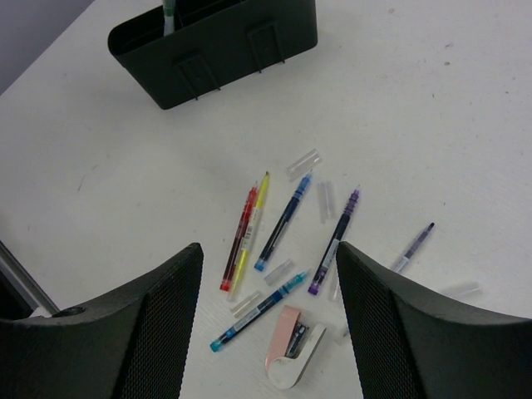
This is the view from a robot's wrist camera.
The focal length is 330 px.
Still short of the teal-tipped pen at x=258, y=312 after the jaws advance 30 mm straight ahead?
yes
How far apart are the fingertips and the dark blue pen at x=283, y=224? No need to be exact.
194 mm
If we only count the gripper's forward direction, how far is the red pen at x=240, y=241 from the fingertips? No need to be exact.
110 mm
How far ahead of your fingertips is the small pen at x=413, y=247, counting only the way the gripper faces? No need to be exact.
87 mm
The small pen at x=413, y=247: left or right of the hand?
right
Where is the black organiser tray at x=216, y=50 left-right relative to the gripper fingers, and how far? No need to be exact.
64 mm left
In 3D, how far are the fingertips from the pinkish block at x=293, y=357? No need to be exact.
179 mm
